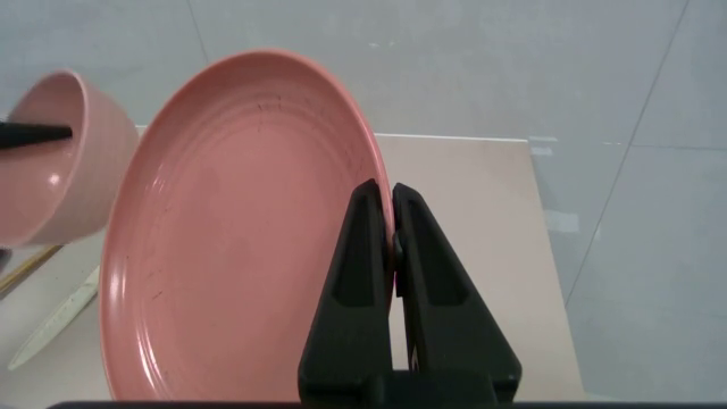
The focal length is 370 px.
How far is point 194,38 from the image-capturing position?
709 mm

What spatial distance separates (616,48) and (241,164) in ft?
1.944

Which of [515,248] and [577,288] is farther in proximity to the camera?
[577,288]

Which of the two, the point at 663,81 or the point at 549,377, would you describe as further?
the point at 663,81

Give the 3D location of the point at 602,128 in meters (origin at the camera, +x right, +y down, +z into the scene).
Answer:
(0.406, -0.130, 0.604)

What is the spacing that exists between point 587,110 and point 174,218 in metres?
0.640

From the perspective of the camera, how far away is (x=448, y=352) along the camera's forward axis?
6.8 cm

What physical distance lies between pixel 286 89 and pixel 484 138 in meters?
0.584

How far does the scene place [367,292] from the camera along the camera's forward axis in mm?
80

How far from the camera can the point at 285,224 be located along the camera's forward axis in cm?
15.5

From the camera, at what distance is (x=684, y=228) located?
67.6 cm

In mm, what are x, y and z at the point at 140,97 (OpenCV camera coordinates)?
(-506, -257, 853)

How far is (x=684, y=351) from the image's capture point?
34.36 inches

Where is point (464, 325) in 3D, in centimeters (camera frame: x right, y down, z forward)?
(2.1, 2.3, 7.3)

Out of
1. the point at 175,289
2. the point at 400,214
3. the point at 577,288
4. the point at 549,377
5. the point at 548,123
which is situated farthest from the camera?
the point at 577,288

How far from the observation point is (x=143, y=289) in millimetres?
181

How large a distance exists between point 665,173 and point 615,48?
0.828ft

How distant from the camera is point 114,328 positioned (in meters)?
0.175

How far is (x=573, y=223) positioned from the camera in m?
0.732

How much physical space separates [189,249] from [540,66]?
1.919 ft

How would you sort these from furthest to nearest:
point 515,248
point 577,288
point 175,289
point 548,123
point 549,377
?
point 577,288 > point 548,123 > point 515,248 > point 549,377 > point 175,289

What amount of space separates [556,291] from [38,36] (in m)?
1.115

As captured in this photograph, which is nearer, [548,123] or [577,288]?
[548,123]
